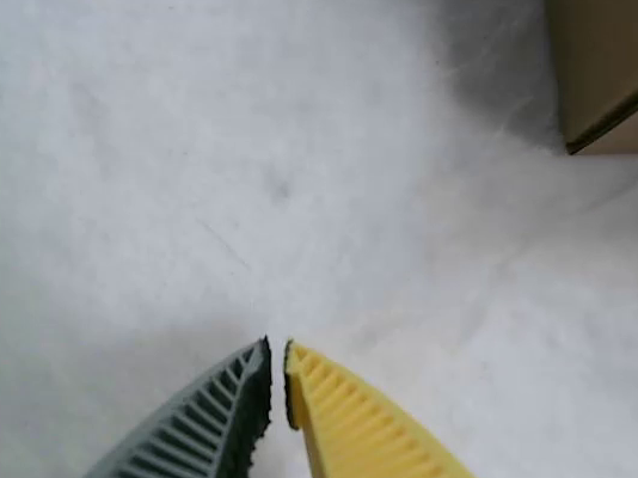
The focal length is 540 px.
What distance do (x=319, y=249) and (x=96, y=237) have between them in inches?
2.57

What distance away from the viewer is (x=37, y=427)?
14.6cm

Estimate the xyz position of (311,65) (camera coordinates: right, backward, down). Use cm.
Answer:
(-0.2, -16.5, -5.3)

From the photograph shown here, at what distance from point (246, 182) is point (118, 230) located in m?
0.04

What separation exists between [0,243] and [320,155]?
0.10 metres

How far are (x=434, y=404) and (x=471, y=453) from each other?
0.02m

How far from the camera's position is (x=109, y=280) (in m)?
0.15

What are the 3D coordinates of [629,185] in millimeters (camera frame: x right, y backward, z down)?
(88, -156, -15)

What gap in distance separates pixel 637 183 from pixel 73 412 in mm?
171

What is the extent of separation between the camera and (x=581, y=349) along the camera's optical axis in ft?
0.49

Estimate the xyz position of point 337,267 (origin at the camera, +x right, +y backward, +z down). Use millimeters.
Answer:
(5, -154, 8)

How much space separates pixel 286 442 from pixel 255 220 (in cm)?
6.3

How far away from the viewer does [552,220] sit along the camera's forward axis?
155 mm

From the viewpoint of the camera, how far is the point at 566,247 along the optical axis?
0.503 feet

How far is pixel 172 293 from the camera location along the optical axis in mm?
153

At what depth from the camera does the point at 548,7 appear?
0.17 metres

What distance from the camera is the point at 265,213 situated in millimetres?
157

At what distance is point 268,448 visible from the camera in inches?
5.73
